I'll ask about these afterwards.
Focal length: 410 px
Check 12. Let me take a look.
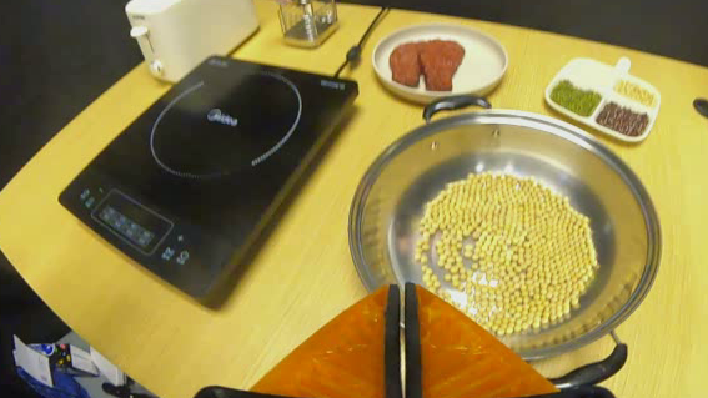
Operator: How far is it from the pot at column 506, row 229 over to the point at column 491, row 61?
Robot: Around 331 mm.
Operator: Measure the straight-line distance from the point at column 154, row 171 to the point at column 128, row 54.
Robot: It comes to 768 mm.
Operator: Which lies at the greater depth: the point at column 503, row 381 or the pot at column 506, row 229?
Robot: I'd go with the pot at column 506, row 229.
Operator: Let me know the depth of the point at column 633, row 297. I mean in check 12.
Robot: The point at column 633, row 297 sits about 254 mm away.
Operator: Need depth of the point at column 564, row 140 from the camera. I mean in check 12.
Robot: That's 373 mm.
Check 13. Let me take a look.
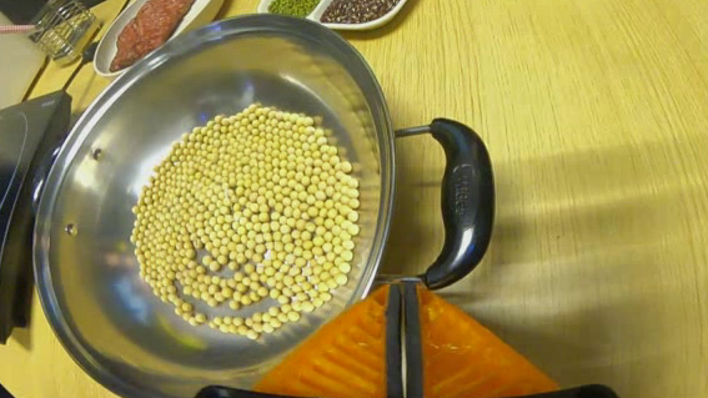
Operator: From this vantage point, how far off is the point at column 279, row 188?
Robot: 265 mm, roughly.
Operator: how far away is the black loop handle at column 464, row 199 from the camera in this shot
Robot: About 153 mm.
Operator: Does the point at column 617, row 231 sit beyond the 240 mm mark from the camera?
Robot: No
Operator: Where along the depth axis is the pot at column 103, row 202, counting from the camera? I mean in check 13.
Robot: Depth: 298 mm.
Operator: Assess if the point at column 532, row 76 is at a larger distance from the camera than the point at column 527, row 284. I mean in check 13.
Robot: Yes
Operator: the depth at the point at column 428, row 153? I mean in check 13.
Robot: It's about 247 mm away.
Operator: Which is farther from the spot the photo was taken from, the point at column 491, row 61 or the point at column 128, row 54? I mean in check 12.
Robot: The point at column 128, row 54 is deeper.
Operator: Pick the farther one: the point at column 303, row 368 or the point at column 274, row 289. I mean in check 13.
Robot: I'd go with the point at column 274, row 289.
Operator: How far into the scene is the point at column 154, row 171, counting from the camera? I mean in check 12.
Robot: I'd say 410 mm.
